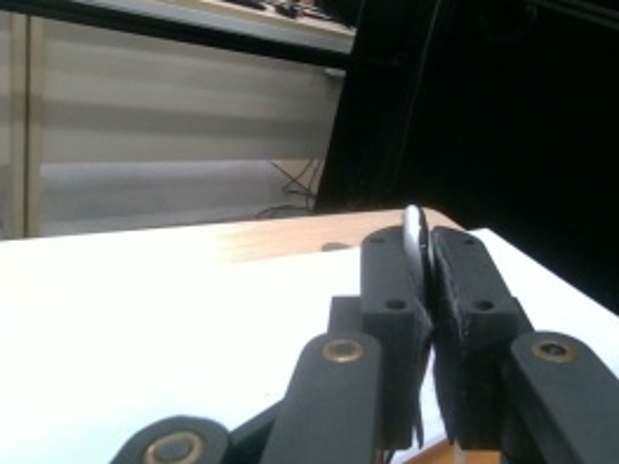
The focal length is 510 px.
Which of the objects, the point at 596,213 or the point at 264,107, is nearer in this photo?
the point at 596,213

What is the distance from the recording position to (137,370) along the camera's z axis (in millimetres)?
333

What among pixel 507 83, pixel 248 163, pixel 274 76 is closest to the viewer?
pixel 507 83

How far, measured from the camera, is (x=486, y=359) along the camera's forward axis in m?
0.075

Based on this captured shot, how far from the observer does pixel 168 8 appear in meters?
1.117

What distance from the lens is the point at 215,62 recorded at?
1528 millimetres

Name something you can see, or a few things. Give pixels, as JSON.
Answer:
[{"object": "thin spoon handle", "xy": [413, 229]}]

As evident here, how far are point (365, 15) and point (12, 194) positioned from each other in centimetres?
101.6

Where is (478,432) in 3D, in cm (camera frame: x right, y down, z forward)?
(2.7, 3.2, 7.8)

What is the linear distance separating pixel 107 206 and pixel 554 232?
4.501 feet

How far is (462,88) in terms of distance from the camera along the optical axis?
57.90 inches

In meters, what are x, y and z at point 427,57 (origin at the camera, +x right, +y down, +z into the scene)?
(0.332, -0.488, 1.407)

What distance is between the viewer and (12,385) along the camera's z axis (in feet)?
0.999

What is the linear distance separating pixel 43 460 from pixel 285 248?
31.9cm

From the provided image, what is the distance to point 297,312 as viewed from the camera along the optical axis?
0.426m

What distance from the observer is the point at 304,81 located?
174.3cm

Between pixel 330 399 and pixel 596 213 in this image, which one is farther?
pixel 596 213

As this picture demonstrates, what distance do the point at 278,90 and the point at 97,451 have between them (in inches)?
60.36
